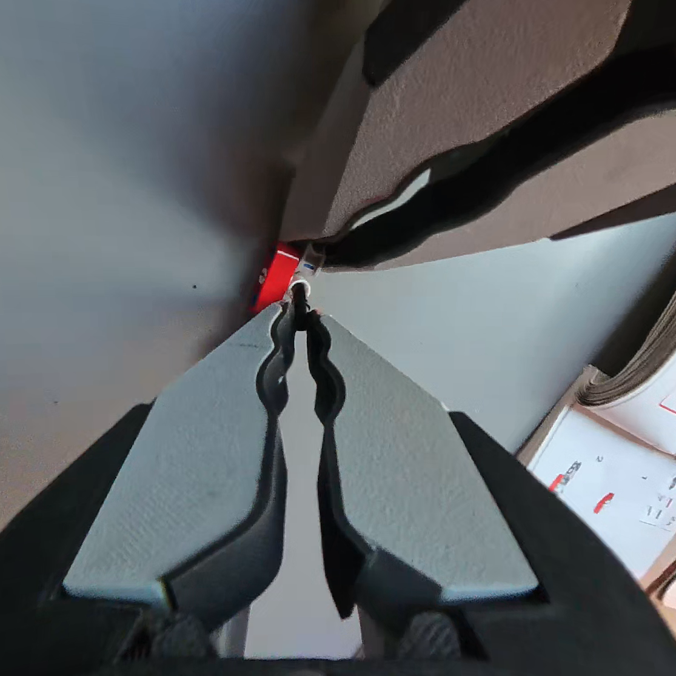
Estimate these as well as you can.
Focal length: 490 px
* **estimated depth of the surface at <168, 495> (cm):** 7
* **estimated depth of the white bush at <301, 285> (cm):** 16
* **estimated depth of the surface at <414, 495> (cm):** 8
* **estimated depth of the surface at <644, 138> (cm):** 10
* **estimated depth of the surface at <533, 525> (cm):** 7
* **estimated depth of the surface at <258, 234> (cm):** 15
